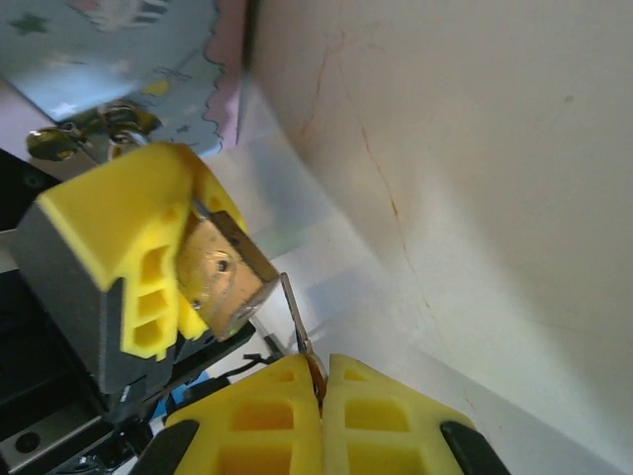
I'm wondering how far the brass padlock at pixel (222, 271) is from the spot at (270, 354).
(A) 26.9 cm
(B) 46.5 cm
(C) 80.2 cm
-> (B)
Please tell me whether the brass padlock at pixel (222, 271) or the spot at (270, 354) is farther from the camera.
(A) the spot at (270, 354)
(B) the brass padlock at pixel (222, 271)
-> (A)
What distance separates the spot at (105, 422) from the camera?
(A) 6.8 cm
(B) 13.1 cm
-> (B)
